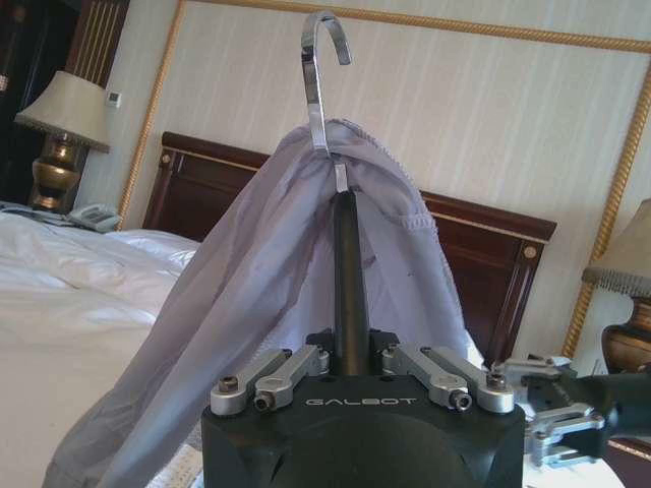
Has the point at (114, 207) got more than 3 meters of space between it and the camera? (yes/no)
no
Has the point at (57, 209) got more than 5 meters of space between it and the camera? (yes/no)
no
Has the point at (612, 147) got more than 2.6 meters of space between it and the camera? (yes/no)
no
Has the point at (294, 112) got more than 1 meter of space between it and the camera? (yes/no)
yes
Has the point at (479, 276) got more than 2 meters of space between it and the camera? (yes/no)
no
